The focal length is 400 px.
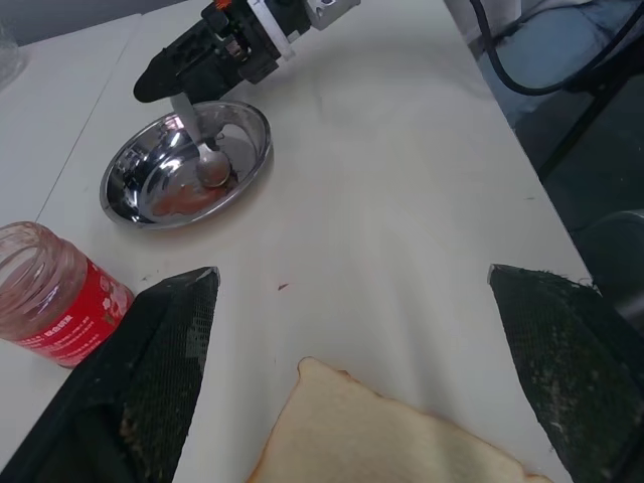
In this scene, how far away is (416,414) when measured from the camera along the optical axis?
18.5cm

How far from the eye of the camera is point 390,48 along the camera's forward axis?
37.3 cm

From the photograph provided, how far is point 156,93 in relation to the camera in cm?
31.2

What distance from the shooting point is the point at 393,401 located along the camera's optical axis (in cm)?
19.0

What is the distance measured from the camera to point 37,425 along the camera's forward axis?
54mm

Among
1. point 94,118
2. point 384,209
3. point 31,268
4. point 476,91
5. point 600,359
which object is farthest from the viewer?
point 94,118

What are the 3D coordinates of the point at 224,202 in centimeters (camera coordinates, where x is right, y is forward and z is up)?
(-6.4, 26.8, 3.0)

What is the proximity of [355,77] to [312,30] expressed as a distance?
115 millimetres

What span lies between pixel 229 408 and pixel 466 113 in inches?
10.30

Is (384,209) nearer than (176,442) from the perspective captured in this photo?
No

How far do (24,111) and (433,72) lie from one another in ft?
1.608

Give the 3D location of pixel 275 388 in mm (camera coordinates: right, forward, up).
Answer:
(-23, 207, -74)

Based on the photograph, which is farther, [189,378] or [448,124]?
[448,124]

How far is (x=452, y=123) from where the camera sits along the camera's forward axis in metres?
0.296

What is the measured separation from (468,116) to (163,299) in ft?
0.937

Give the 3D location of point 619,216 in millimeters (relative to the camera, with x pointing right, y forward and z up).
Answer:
(273, 356, 28)

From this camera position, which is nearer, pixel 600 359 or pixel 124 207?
pixel 600 359

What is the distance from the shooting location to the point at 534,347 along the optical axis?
0.081 metres

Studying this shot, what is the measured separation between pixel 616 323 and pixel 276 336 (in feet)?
0.592

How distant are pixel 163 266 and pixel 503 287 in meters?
0.237

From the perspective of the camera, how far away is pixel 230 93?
0.392 m

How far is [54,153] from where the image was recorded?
0.408m

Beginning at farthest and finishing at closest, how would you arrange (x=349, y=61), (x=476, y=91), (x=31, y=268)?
(x=349, y=61), (x=476, y=91), (x=31, y=268)
